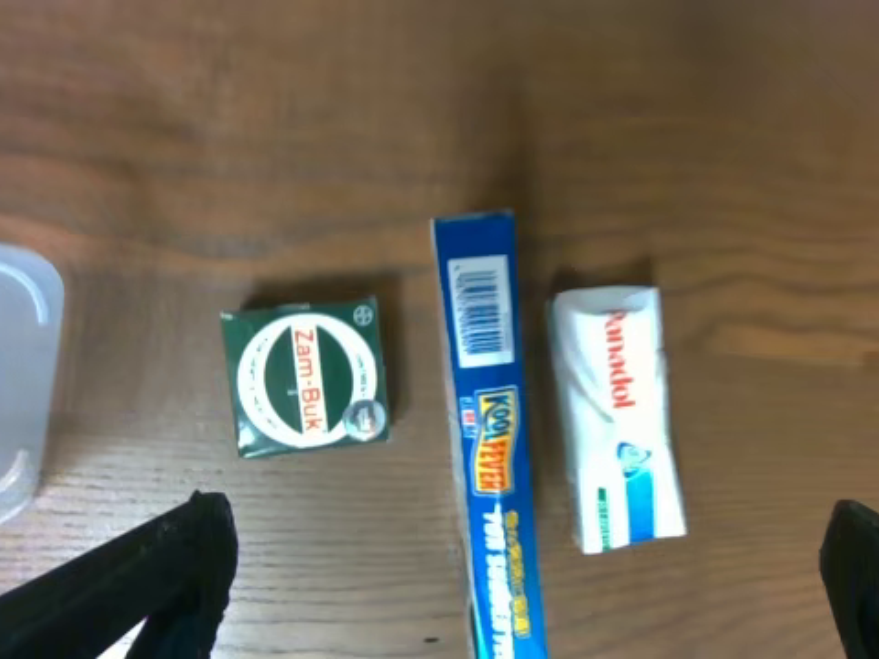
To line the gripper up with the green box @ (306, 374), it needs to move 0.094 m left.
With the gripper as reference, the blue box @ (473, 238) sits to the left.
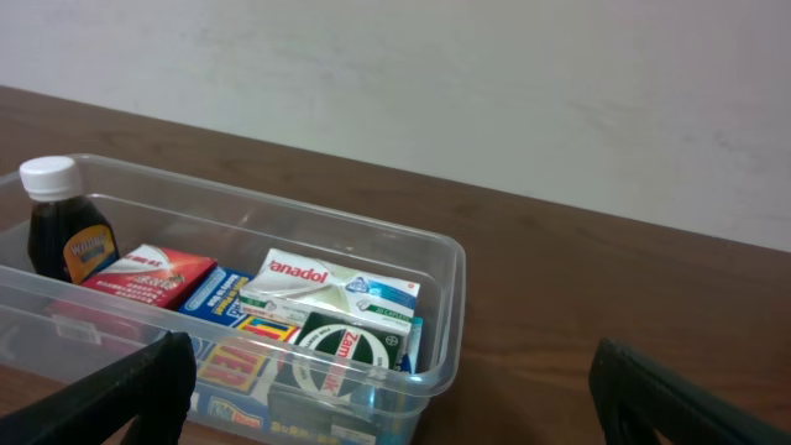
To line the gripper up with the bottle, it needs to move 0.220 m left.
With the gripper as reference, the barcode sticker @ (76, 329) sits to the left.
